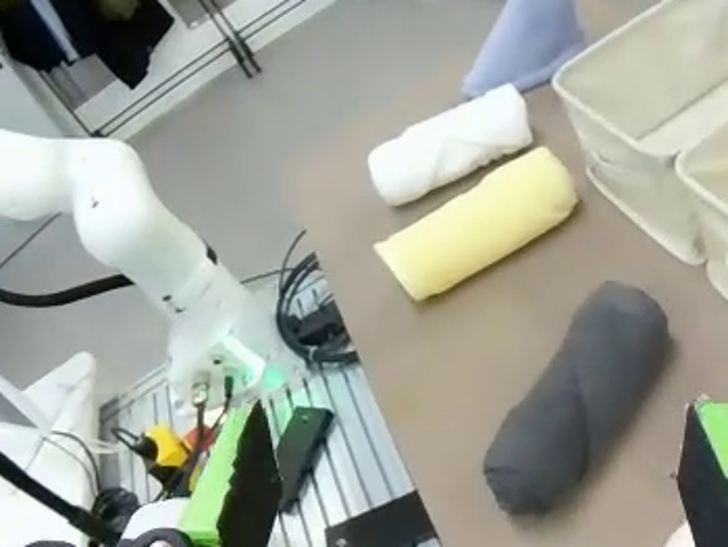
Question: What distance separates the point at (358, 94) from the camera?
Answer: 325.7 cm

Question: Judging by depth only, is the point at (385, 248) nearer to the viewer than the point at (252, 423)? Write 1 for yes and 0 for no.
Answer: 0

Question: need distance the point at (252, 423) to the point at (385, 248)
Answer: 68.6 cm

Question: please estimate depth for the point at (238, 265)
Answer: 273.6 cm

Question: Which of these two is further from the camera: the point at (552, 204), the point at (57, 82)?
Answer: the point at (57, 82)

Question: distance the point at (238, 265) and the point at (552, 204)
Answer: 206.7 cm

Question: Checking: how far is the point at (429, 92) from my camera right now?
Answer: 116.4 cm

